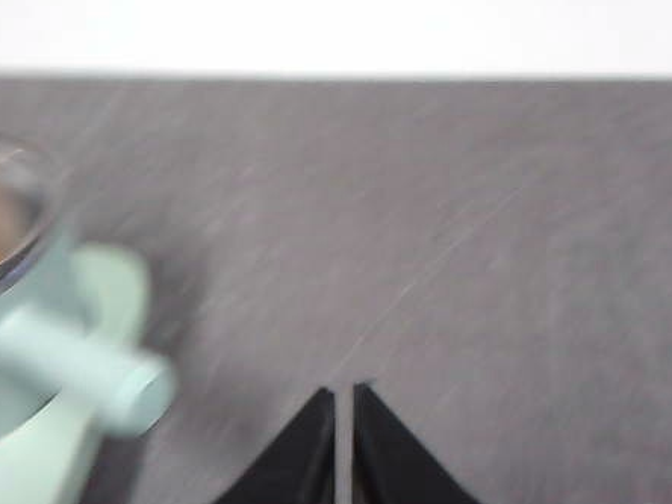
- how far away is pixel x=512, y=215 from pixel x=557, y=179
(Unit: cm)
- Just about 7.9 cm.
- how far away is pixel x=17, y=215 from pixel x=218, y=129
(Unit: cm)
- Just about 35.4 cm.
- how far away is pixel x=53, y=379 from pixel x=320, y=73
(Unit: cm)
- Just about 55.5 cm.
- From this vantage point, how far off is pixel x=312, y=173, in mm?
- That's 634 mm.
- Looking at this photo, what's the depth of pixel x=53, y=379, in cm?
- Close to 30.5 cm.
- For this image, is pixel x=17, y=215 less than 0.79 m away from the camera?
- yes
